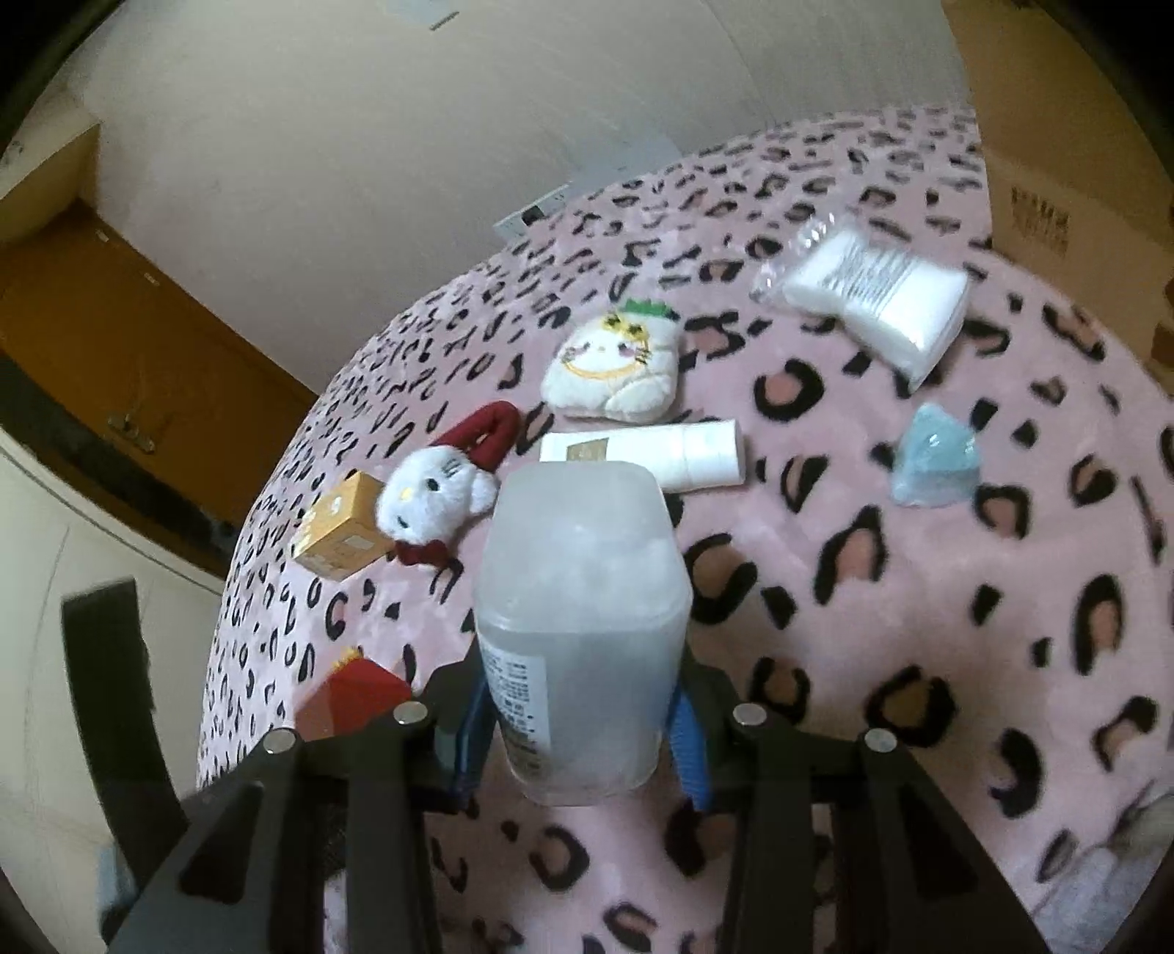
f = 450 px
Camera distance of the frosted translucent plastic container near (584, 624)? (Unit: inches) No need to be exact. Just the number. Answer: 3
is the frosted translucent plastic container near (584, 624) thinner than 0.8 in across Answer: no
